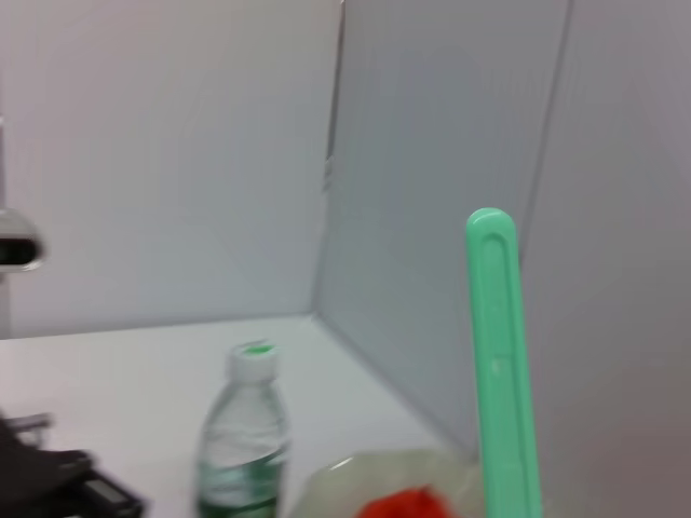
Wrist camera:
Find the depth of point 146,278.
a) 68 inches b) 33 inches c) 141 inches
b
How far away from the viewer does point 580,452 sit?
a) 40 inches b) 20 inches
b
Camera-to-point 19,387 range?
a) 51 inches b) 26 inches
b
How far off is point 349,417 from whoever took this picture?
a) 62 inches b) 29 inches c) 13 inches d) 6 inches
b
